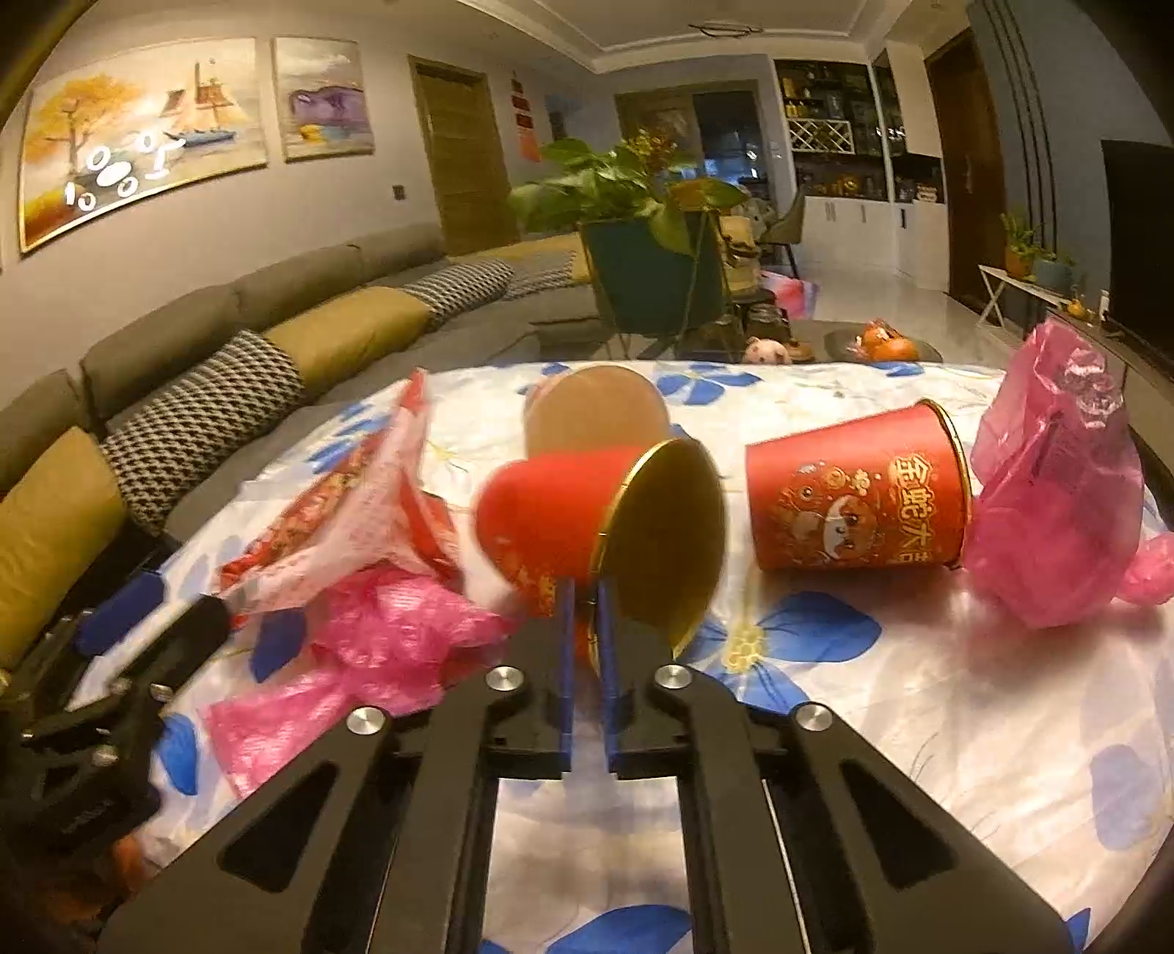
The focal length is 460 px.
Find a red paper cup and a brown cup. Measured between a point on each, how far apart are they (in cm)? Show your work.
Red paper cup: pixel (543, 529), depth ≈ 13.4 cm
Brown cup: pixel (594, 410), depth ≈ 20.6 cm
Gap across the image ≈ 4.9 cm
Depth gap = 20.6 - 13.4 = 7.2 cm
Total distance = √(gap across the image² + depth gap²) = √(4.9² + 7.2²) = 8.7 cm
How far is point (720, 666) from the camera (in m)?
0.147
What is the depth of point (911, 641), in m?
0.125
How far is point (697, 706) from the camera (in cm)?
7.0
